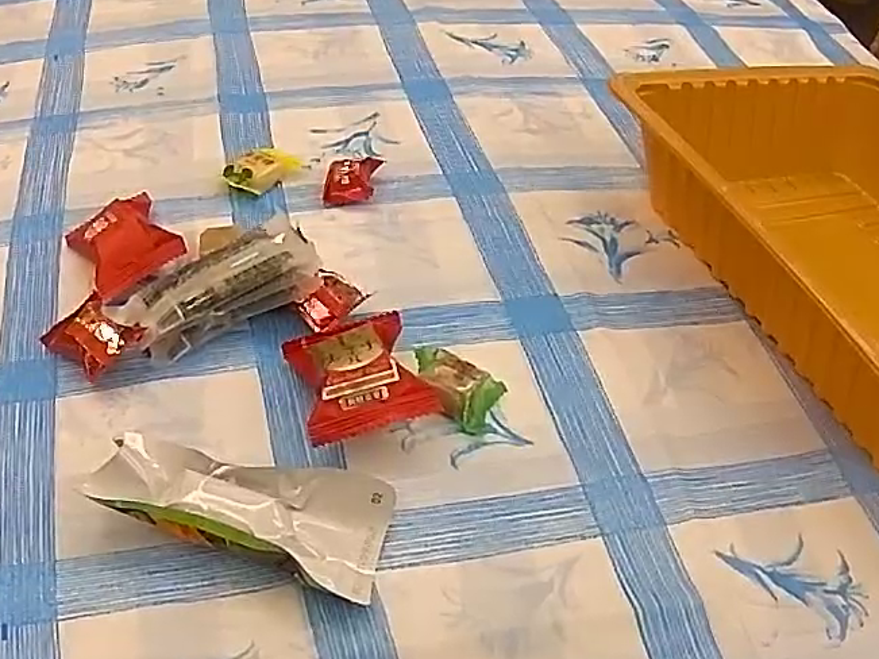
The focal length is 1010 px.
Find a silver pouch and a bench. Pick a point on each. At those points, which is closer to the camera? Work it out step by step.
Silver pouch: at (250, 513), depth ≈ 35.2 cm
Bench: at (481, 51), depth ≈ 64.7 cm
Compare the depths: 35.2 < 64.7
Closer to the camera: silver pouch
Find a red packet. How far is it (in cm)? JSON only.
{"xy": [361, 374], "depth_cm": 38.7}
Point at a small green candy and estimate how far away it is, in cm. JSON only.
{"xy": [466, 384], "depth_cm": 41.3}
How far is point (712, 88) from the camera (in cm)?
51.8
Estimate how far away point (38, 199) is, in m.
0.500
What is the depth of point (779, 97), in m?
0.540
